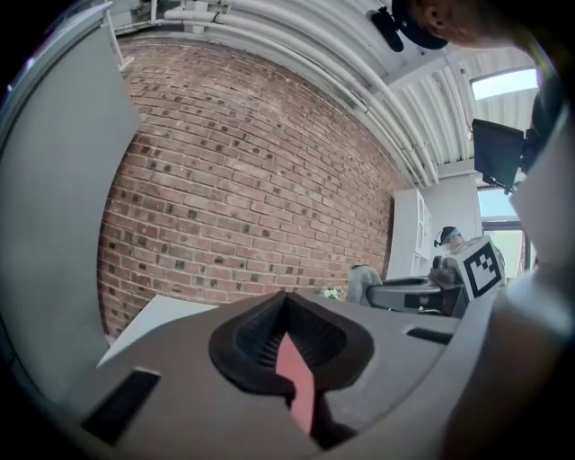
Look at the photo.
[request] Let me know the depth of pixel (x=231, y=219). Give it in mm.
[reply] Approximately 608 mm.
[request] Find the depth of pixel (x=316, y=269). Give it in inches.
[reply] Approximately 32.7 in.
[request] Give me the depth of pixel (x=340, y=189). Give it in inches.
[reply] Depth: 36.8 in.
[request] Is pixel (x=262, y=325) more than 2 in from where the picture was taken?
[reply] Yes
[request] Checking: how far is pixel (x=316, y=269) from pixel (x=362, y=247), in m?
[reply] Close to 0.516 m.
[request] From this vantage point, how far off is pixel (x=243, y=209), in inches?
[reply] Looks like 24.9 in.
